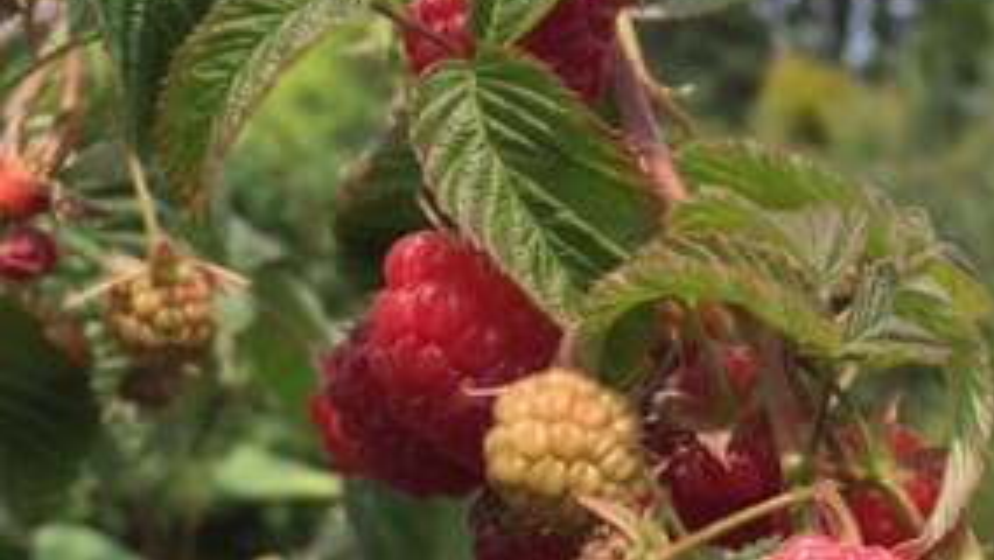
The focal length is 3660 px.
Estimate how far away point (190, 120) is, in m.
0.330
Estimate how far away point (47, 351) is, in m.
0.427
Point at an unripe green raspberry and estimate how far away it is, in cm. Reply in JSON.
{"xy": [561, 449], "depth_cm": 30.0}
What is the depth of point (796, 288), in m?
0.306
